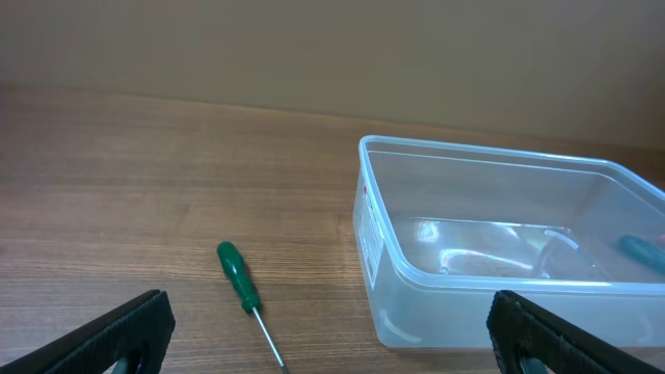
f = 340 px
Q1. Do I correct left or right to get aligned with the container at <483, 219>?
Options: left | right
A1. right

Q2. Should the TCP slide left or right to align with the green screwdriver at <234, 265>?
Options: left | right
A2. left

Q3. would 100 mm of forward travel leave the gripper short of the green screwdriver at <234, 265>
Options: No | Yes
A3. Yes

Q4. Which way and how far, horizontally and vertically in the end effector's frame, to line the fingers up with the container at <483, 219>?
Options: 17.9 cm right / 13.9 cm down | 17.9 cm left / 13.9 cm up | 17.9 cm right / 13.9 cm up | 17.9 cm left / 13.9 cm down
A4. 17.9 cm right / 13.9 cm down

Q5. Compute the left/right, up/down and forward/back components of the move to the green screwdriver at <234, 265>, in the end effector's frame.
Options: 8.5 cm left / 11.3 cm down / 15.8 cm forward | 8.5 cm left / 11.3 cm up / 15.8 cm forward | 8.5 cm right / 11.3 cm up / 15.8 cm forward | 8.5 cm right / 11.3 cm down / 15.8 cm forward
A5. 8.5 cm left / 11.3 cm down / 15.8 cm forward

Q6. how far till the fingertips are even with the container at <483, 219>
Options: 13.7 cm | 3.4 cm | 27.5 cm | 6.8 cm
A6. 27.5 cm

